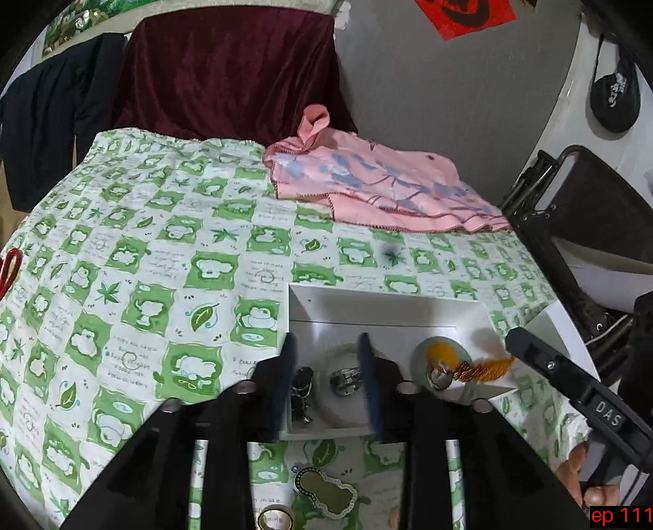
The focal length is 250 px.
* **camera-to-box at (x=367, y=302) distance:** 18.3 centimeters
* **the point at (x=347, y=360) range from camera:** 18.1 centimeters
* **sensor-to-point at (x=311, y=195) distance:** 29.8 centimeters
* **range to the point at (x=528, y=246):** 54.7 centimeters
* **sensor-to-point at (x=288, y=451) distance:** 12.8 centimeters
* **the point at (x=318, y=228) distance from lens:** 27.9 centimeters
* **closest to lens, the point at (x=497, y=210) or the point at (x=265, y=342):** the point at (x=265, y=342)
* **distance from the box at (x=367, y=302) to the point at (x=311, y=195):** 17.3 centimeters
